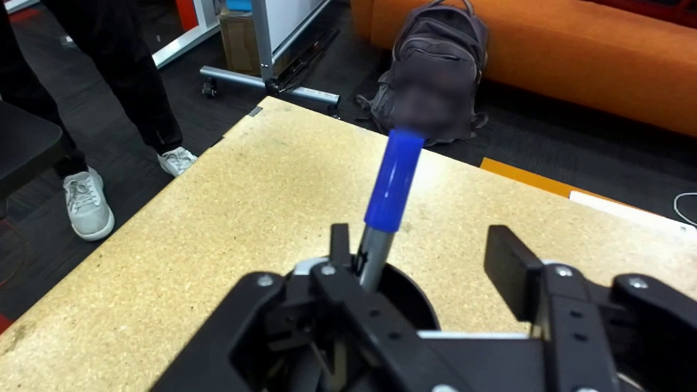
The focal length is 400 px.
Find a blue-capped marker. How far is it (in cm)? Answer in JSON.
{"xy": [405, 143], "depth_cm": 17.7}
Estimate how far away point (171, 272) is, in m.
0.311
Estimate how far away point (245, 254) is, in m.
0.324
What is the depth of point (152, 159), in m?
1.480
